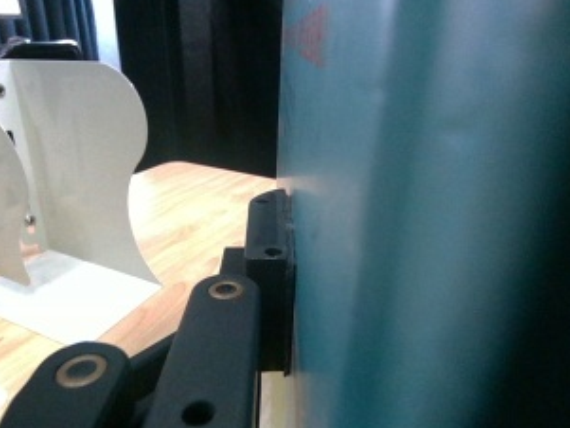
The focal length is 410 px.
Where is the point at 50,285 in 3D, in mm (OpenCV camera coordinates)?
(-192, 58, 325)

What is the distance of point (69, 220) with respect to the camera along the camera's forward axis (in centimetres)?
34.8

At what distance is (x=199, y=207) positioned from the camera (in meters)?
0.490

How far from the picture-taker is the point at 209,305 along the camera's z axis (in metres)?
0.076

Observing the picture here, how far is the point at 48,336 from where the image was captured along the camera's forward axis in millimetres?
271

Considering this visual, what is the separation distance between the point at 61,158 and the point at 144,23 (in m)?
1.111

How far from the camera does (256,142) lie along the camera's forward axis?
1.586 m

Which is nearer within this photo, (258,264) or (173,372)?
(173,372)

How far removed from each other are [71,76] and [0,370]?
202 mm

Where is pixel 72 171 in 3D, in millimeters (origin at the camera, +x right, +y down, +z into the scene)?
(-171, -34, 323)

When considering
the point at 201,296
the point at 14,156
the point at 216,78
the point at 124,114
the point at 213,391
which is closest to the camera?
the point at 213,391

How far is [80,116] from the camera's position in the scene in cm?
30.0

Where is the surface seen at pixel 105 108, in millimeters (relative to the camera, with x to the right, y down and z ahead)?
(-129, -76, 288)

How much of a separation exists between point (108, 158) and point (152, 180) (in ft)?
0.895

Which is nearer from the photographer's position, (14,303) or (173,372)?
(173,372)

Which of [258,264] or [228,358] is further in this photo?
[258,264]

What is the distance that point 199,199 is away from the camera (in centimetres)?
51.1

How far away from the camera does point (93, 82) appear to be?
11.18 inches

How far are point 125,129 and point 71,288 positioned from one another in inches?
5.42

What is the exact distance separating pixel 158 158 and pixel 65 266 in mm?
1136

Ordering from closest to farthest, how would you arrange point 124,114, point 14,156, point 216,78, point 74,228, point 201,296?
point 201,296
point 14,156
point 124,114
point 74,228
point 216,78

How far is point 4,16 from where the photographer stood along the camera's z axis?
154.1 cm

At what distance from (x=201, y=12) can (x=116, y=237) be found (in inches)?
49.11
